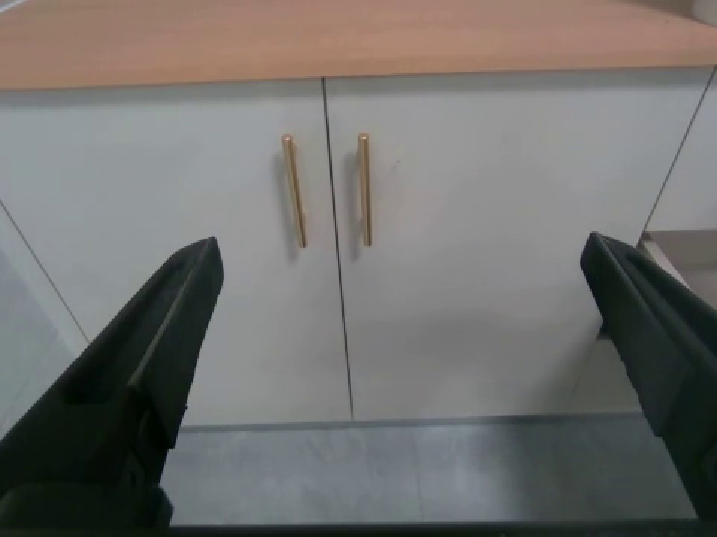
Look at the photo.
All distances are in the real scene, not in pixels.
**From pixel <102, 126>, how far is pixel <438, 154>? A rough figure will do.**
37cm

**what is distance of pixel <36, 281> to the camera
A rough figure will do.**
68cm

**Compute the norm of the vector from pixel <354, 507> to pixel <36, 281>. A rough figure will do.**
69cm

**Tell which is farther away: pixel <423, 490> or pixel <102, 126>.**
pixel <423, 490>

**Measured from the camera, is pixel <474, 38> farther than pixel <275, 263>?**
no

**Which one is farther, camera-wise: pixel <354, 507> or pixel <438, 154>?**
pixel <354, 507>

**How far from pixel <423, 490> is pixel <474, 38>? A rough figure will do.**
82cm

